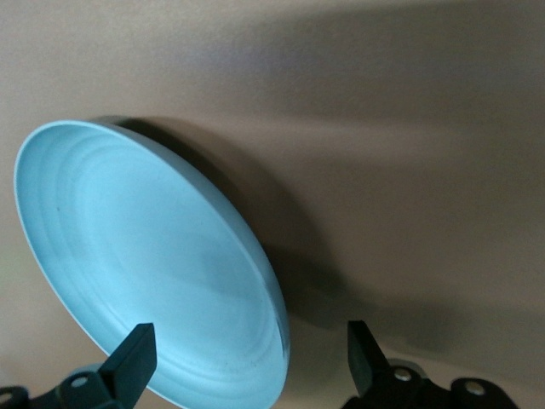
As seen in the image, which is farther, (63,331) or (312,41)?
(63,331)

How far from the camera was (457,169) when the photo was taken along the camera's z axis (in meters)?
0.110

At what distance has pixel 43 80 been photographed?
189 mm

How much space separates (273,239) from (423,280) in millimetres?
69

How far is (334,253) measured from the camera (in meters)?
0.149

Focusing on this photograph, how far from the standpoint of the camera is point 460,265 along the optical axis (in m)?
0.124

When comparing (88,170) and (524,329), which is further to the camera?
(88,170)

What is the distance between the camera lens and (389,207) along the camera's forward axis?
12.7 centimetres

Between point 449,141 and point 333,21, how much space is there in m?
0.055

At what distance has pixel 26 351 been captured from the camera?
47.9 centimetres

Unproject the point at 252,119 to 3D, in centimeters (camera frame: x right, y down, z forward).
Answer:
(-0.9, -3.6, 13.8)

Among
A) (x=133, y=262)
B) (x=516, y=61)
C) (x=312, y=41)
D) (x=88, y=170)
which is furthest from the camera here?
(x=133, y=262)

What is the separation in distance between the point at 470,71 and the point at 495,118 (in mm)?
16

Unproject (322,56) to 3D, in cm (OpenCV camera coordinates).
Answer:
(1.7, -5.2, 11.4)

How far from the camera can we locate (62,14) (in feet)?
0.527

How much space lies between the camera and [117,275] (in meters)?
0.240

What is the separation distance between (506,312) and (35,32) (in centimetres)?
25.8

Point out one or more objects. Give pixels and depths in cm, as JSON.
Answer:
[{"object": "light blue plate", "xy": [146, 247], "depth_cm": 21.1}]
